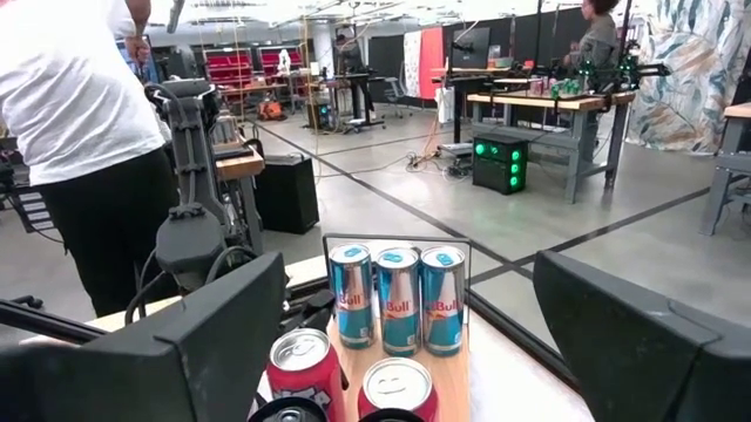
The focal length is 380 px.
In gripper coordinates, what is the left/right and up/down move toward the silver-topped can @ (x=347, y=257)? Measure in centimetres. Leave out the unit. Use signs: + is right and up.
[-4.6, -16.7]

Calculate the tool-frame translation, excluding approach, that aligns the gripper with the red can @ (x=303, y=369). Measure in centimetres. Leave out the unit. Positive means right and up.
[-7.6, -20.1]

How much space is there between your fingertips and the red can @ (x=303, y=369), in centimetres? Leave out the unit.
27.6

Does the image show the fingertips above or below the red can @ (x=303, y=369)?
above

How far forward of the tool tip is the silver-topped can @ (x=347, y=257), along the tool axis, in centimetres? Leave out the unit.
32.5

